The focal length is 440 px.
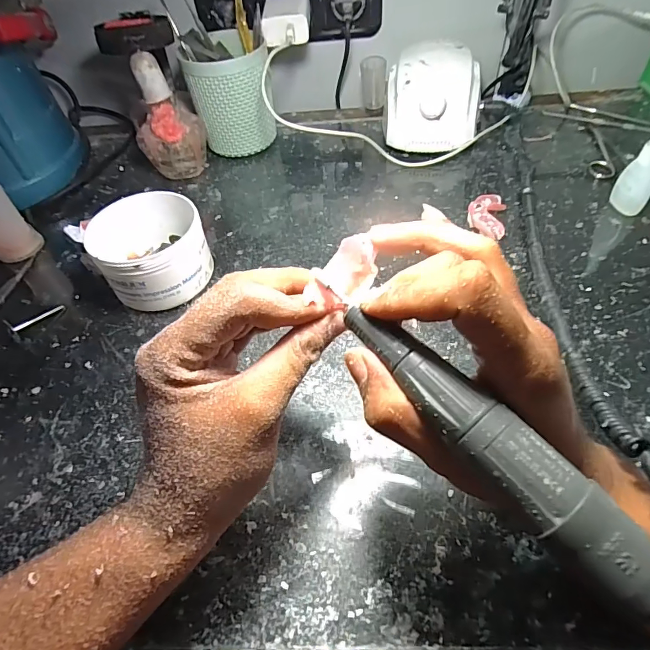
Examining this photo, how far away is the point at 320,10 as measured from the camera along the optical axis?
0.515 metres

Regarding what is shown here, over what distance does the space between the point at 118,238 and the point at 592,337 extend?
402 millimetres

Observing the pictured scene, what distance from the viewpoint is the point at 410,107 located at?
476 millimetres

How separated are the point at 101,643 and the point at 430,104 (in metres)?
0.511

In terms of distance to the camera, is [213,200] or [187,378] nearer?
[187,378]

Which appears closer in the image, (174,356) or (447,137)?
(174,356)

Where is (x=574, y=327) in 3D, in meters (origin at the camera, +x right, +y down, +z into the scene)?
(0.195, 0.002, 0.339)

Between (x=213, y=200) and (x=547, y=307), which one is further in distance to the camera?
(x=213, y=200)

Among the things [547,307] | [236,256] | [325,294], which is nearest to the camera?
[325,294]

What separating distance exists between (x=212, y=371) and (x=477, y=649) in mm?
193

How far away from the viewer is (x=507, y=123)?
0.523m

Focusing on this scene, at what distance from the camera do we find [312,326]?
0.209m

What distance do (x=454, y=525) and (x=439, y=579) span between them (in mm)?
31

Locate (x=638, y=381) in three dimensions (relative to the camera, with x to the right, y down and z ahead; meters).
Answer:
(0.220, 0.040, 0.305)

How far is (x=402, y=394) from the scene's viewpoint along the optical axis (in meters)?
0.176

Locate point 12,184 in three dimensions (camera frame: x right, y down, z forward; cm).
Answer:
(-32.2, -14.5, 44.9)

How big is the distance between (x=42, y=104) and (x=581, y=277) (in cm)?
56.0

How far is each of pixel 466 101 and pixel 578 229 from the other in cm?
18.2

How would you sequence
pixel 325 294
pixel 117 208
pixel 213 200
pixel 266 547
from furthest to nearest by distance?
pixel 213 200
pixel 117 208
pixel 266 547
pixel 325 294

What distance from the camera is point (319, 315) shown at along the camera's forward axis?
20.8 centimetres

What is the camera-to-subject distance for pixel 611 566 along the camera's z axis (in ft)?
0.443

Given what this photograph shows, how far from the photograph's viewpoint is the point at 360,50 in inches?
21.81

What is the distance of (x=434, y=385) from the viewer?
0.551 feet
